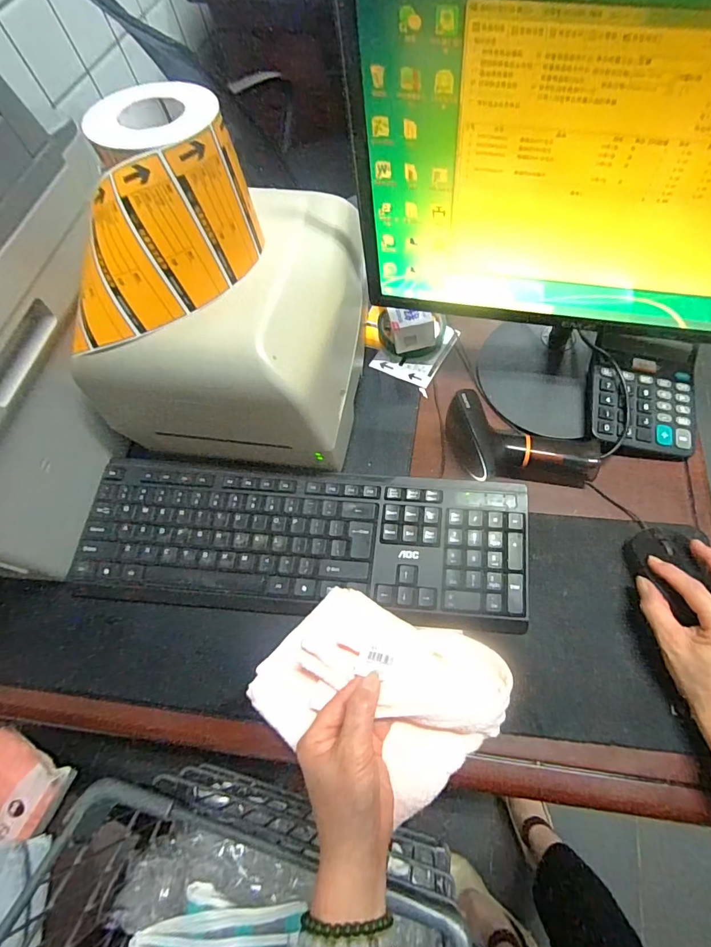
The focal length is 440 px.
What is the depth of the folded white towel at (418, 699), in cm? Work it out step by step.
Opposite edges: (305, 616), (462, 766)
Physical size ≈ 17.0 cm
Size in pixels = √((462 − 305)² + (766 − 616)²) = 217 px
Distance from the camera = focal length × physical size / size in pixels = 440 × 17.0 / 217 = 34.5 cm
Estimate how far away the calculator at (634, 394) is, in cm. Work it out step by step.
Opposite edges: (641, 337), (641, 457)
Physical size ≈ 13.3 cm
Size in pixels = 457 − 337 = 120 px
Distance from the camera = focal length × physical size / size in pixels = 440 × 13.3 / 120 = 48.8 cm
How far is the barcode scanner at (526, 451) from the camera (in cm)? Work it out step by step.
Opposite edges: (446, 415), (594, 479)
Physical size ≈ 16.7 cm
Size in pixels = √((594 − 446)² + (479 − 415)²) = 161 px
Distance from the camera = focal length × physical size / size in pixels = 440 × 16.7 / 161 = 45.6 cm
